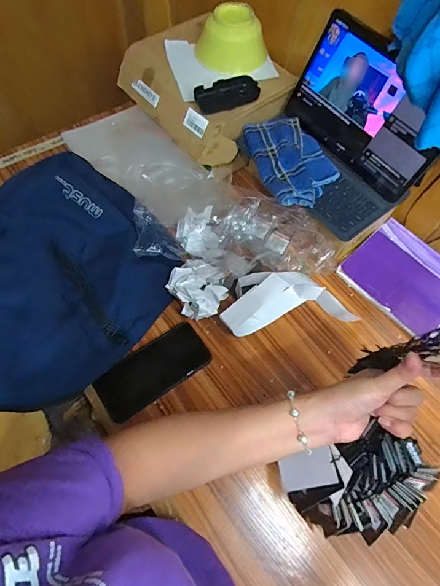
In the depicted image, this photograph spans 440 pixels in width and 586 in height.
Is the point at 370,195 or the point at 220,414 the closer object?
the point at 220,414

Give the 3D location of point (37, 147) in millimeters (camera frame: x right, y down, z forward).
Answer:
(-379, -302, 761)

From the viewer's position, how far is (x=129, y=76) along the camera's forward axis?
0.70 m

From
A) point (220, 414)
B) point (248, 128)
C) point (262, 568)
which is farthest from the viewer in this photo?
point (248, 128)

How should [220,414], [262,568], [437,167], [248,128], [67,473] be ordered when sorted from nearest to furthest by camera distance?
[67,473]
[220,414]
[262,568]
[437,167]
[248,128]

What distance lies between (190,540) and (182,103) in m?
0.65

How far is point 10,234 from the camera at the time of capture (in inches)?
23.54

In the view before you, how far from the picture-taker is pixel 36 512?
0.805 feet

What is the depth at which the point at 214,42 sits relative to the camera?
0.66 meters

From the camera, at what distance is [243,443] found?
0.35 meters

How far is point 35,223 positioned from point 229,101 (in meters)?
0.39

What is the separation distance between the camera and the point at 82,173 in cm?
60.3

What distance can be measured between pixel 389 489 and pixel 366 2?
0.64m

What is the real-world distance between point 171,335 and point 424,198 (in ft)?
1.59

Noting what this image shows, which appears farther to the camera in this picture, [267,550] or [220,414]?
[267,550]

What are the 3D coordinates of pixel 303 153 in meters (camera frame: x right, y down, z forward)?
(0.142, -0.237, 0.620)

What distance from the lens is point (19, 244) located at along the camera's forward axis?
1.952 ft

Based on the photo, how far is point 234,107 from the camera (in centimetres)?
63.3

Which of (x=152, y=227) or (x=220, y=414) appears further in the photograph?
(x=152, y=227)

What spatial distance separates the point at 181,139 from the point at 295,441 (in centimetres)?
54.0

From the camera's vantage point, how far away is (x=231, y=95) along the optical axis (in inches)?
25.15

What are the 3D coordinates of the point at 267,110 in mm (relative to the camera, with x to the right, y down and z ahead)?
(85, -329, 660)

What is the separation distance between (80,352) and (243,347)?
0.820 feet
